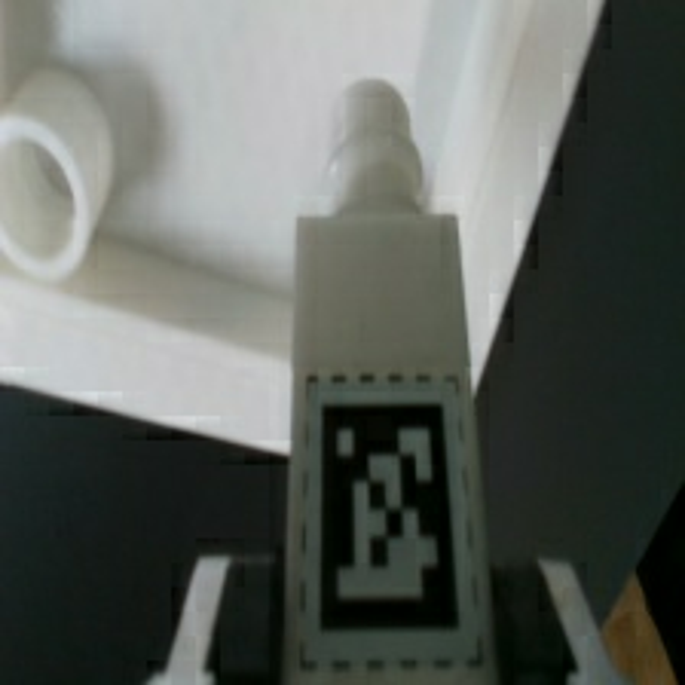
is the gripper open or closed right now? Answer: it looks closed around the pale block with the marker on it.
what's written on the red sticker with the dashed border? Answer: it's not red, it's black and white, with a blocky pattern
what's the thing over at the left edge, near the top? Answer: it's a white, hollow, tube-like piece with a round opening.
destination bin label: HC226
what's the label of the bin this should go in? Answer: it should go in the bin labelled HC226.
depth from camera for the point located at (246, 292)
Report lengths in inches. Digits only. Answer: 7.6
